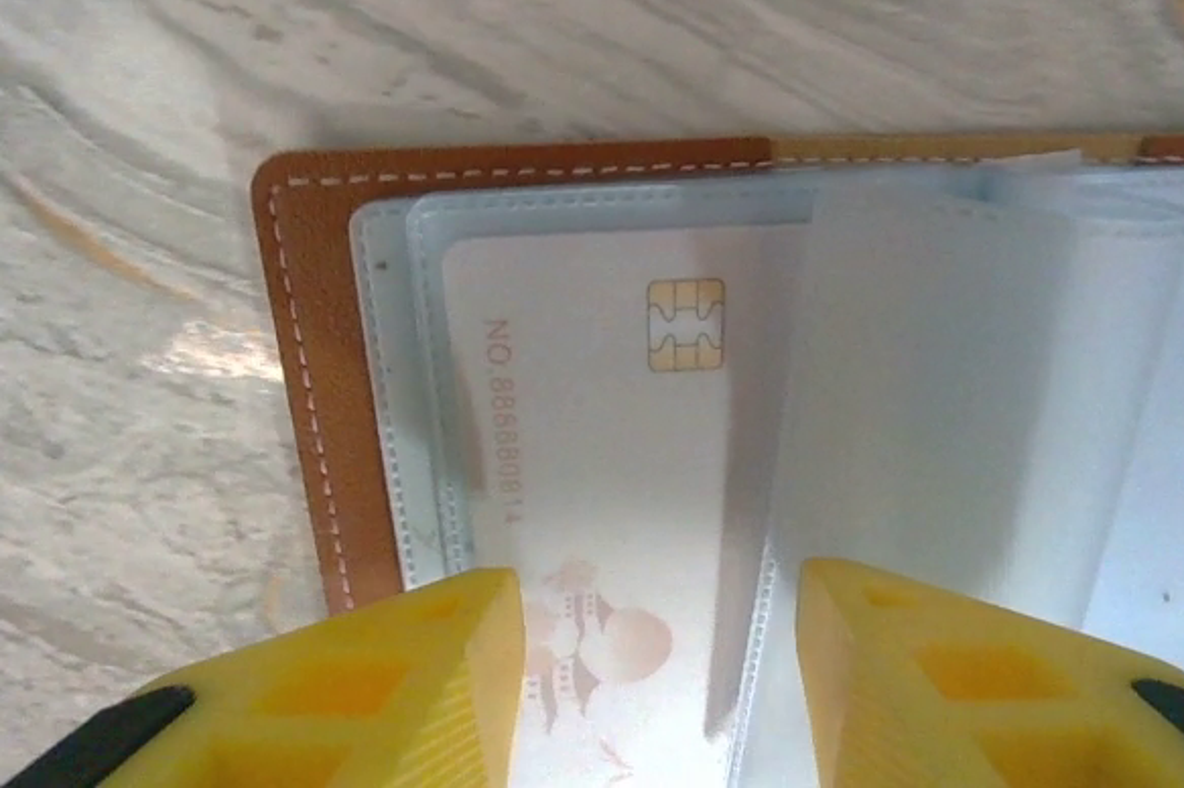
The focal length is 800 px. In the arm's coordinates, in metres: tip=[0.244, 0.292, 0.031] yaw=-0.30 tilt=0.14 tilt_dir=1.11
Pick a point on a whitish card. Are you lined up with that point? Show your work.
Whitish card: pixel (592, 425)
Going straight down, the gripper lands at: (658, 551)
Offset right in the image ≈ -0.008 m
Offset up in the image ≈ 0.019 m
Image right, in the arm's axes = (cos(yaw), sin(yaw)) = (cos(-0.30), sin(-0.30)) = (0.955, -0.296)
Image up, in the arm's axes = (-sin(yaw), cos(yaw)) = (0.296, 0.955)
Move = offset right × image right + offset up × image up = -0.008 × (0.955, -0.296) + 0.019 × (0.296, 0.955) = (-0.002, 0.021) m
Target = tip + move = (0.244, 0.292) + (-0.002, 0.021) = (0.242, 0.313) m
Distance to move = √((-0.002)² + 0.021²) = 0.021 m
Lined up (within 0.02 m)? 0.021 ≥ 0.02, so no
